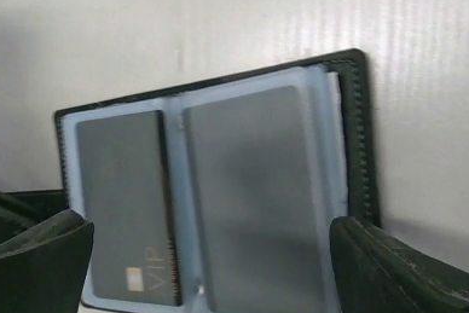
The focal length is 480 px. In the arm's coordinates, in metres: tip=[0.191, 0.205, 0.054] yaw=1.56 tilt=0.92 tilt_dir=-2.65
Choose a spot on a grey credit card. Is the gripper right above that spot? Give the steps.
Grey credit card: at (121, 150)
Going straight down, the gripper lands at: (263, 205)
Offset right in the image: about -0.072 m
Offset up in the image: about 0.018 m
Image right, in the arm's axes = (cos(yaw), sin(yaw)) = (cos(1.56), sin(1.56)) = (0.011, 1.000)
Image up, in the arm's axes = (-sin(yaw), cos(yaw)) = (-1.000, 0.011)
Move = offset right * image right + offset up * image up = -0.072 * (0.011, 1.000) + 0.018 * (-1.000, 0.011) = (-0.019, -0.072) m
New position = tip + move = (0.191, 0.205) + (-0.019, -0.072) = (0.172, 0.133) m
Length of the move = sqrt((-0.019)^2 + (-0.072)^2) = 0.074 m
Lined up (within 0.02 m)? 0.074 >= 0.02, so no
